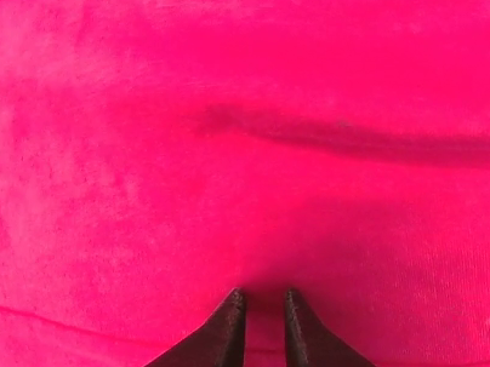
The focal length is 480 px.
TCP approach distance the cloth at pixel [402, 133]: 1.5 centimetres
hand lateral shift for the cloth: Right 3.5 centimetres
